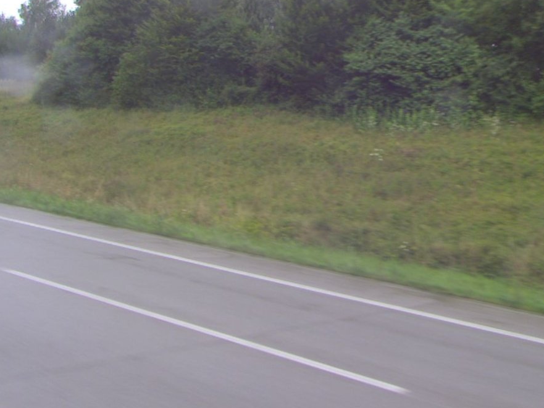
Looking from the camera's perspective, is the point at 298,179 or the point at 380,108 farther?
the point at 380,108

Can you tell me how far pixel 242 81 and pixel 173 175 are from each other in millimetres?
11292

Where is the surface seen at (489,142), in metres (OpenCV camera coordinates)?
(8.13, -2.20, 21.96)

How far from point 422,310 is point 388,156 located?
1408cm

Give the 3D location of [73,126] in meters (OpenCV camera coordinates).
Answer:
(-10.86, -4.12, 35.45)

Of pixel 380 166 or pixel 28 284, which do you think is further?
pixel 380 166

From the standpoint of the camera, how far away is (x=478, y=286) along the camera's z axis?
1392 cm

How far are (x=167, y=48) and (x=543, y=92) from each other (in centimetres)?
2053

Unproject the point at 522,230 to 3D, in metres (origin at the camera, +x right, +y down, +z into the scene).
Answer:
(6.61, 0.67, 15.43)

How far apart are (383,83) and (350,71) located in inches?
62.1

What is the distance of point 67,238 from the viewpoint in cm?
1317

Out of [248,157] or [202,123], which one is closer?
[248,157]

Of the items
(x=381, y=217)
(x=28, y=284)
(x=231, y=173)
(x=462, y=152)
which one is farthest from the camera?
(x=231, y=173)

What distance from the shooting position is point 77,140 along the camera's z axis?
111 ft

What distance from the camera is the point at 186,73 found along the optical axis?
3410cm

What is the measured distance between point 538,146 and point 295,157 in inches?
366

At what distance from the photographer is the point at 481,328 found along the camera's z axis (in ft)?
27.3

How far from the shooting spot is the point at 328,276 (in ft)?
39.7

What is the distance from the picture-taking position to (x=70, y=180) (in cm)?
2677

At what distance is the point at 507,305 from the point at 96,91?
33.1m

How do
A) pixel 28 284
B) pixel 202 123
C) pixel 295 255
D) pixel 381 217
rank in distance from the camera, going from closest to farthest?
pixel 28 284 → pixel 295 255 → pixel 381 217 → pixel 202 123

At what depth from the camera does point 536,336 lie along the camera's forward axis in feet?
26.7

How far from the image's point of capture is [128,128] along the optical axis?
32.9m
